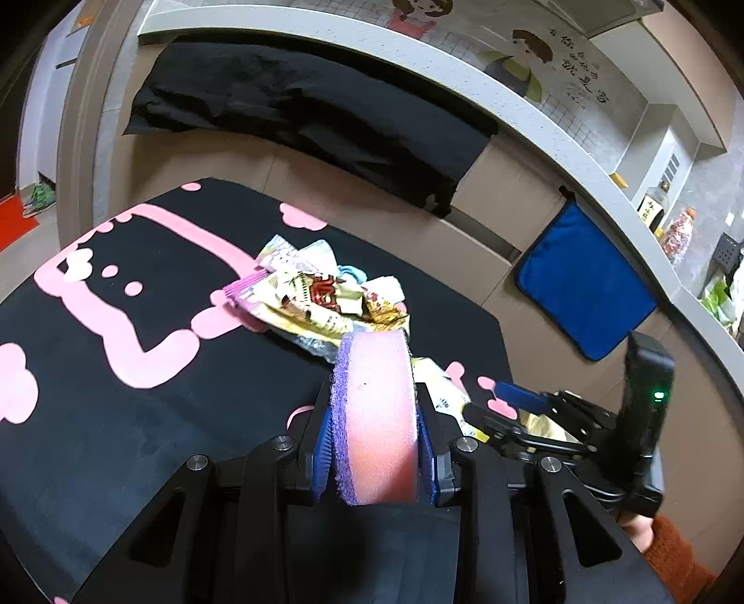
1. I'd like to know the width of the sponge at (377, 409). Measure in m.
0.027 m
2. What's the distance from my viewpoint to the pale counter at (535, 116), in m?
0.287 m
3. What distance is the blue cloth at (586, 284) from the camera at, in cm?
42.9 cm
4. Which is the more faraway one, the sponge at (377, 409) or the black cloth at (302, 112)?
The black cloth
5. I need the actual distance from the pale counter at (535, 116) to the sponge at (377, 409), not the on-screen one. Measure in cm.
43.7 cm
